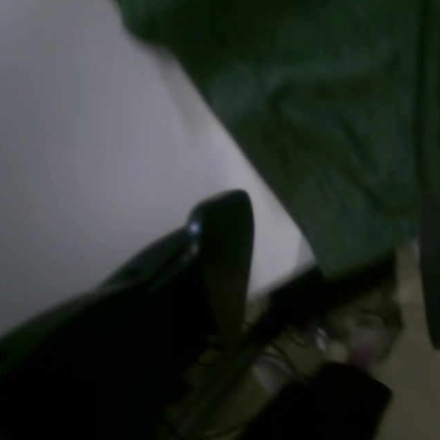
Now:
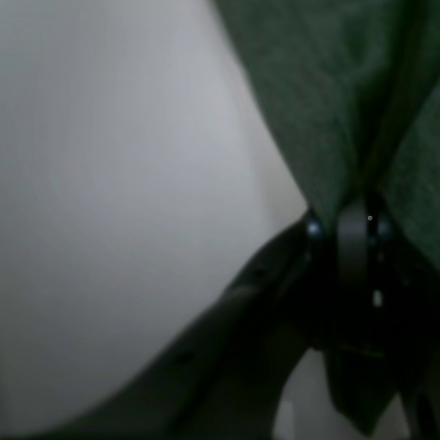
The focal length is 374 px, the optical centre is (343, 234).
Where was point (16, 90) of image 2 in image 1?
out of view
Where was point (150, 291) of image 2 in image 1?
out of view
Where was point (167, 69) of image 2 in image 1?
out of view
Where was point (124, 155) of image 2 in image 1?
out of view
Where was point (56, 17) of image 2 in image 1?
out of view
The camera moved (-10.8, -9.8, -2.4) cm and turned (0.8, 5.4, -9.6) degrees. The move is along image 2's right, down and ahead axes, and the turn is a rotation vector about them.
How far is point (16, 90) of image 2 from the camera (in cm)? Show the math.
Match in image 1: out of view, so can't triangulate
Depth ≈ 22.2 cm
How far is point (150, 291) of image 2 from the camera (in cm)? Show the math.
Match in image 1: out of view, so can't triangulate
Depth ≈ 23.4 cm
